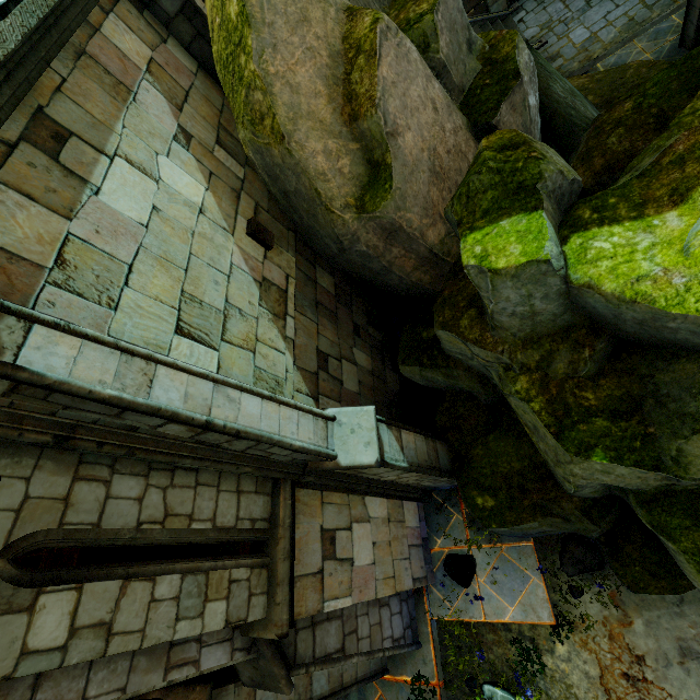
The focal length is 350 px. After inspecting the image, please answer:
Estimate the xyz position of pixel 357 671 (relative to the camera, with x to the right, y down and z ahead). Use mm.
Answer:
(129, 5836, 6363)

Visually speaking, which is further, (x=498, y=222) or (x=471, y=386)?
(x=471, y=386)

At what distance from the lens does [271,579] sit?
4074mm

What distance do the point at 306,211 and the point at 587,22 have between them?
16791mm

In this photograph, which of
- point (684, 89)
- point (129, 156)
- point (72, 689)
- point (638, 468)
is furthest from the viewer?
point (684, 89)

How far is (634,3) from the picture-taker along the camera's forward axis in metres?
12.7

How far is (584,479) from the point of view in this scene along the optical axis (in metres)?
4.38

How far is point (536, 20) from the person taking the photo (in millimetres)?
15492

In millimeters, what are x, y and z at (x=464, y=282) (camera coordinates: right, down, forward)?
(1713, -1008, 5246)

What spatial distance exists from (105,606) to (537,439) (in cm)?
502

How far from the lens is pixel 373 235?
5242 mm

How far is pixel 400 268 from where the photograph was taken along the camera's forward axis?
5699 millimetres

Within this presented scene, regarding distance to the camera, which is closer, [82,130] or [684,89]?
[82,130]

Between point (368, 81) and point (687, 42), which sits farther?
point (687, 42)

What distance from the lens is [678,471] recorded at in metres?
3.72

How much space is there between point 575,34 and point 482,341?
55.3 feet

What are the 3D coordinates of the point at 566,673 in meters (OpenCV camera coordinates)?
(3.42, 5.12, 5.55)

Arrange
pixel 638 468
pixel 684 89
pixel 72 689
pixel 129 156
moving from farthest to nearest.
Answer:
pixel 684 89 > pixel 129 156 > pixel 638 468 > pixel 72 689

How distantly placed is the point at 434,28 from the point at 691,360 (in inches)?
220

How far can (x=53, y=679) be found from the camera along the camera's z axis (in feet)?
9.17

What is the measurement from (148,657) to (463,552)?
5.58 meters

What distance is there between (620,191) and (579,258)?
85 centimetres

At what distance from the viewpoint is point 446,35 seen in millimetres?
5367
